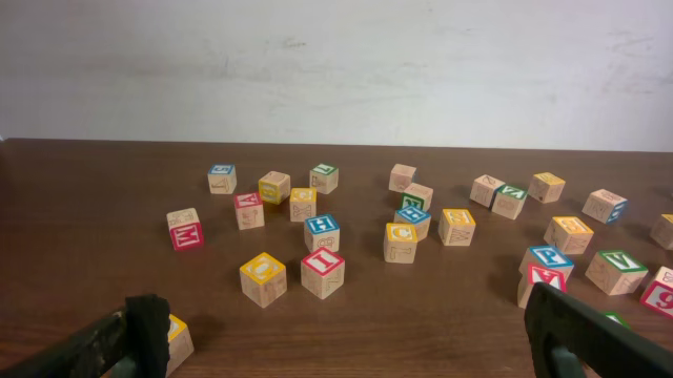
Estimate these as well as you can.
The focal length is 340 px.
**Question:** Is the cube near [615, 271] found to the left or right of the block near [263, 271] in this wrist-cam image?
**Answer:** right

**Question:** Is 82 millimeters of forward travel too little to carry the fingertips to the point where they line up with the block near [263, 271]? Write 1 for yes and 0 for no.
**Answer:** 1

